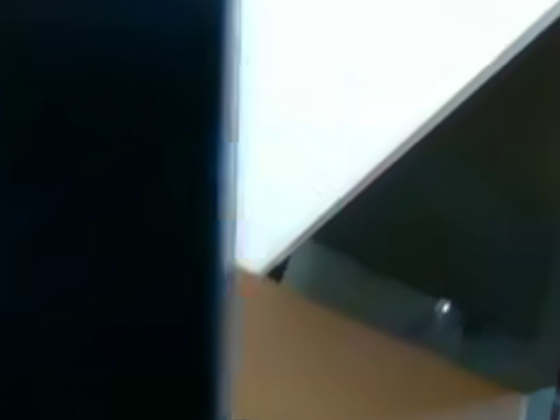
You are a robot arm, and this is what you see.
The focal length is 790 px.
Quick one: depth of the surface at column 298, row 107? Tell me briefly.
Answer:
It's about 74.3 centimetres away.
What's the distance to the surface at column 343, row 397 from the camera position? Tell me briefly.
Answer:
About 103.6 centimetres.
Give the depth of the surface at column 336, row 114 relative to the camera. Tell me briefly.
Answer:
Its depth is about 73.6 centimetres.
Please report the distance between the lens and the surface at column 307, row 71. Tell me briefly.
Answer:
The depth is 69.6 centimetres.
